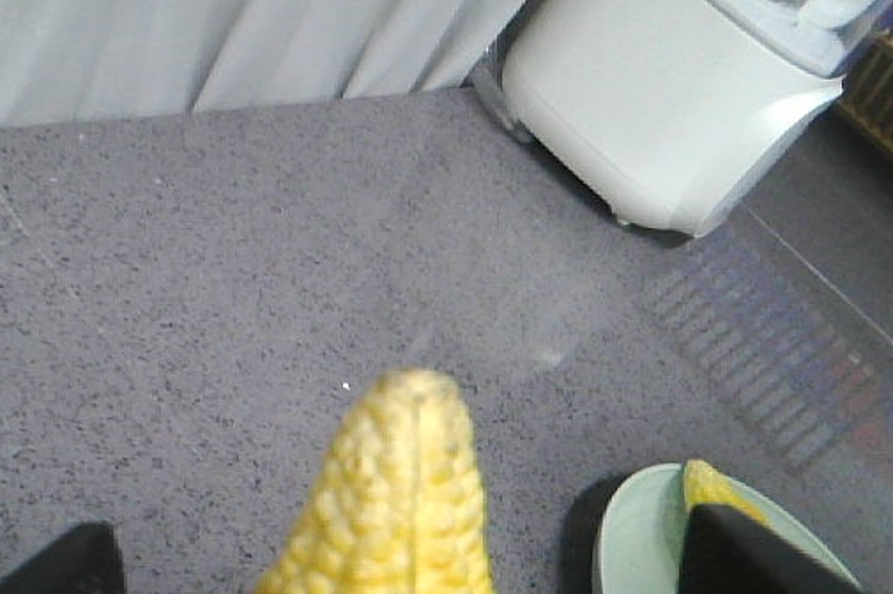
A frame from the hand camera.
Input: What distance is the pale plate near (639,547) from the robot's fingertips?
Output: 32.2 centimeters.
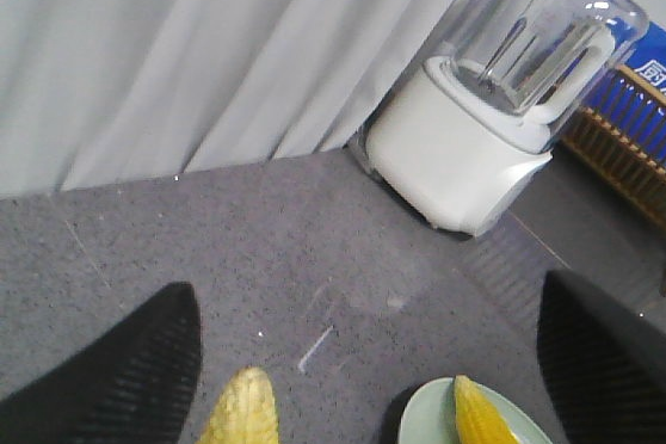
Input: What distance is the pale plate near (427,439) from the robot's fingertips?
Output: 42.3 centimeters.
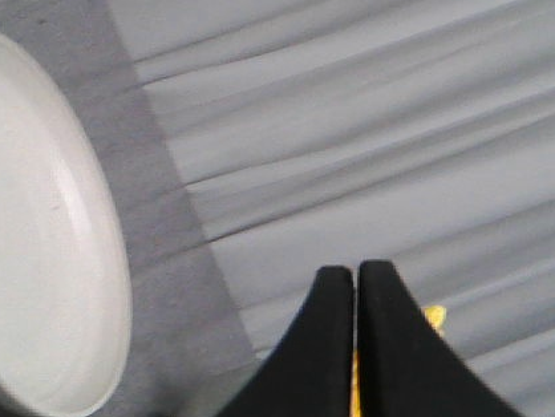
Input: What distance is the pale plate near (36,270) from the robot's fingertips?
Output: 29.7 centimeters.
